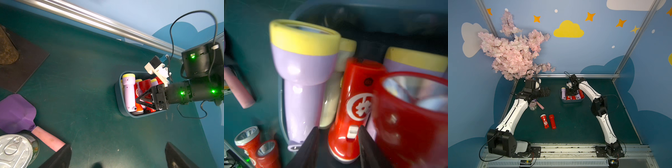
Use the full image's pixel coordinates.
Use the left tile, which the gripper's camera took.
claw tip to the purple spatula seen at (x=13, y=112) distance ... 271 millimetres
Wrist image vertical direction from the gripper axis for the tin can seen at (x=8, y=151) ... down
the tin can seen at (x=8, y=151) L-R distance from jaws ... 203 millimetres to the left
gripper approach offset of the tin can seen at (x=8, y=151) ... 44 millimetres
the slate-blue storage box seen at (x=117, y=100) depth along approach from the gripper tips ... 235 millimetres
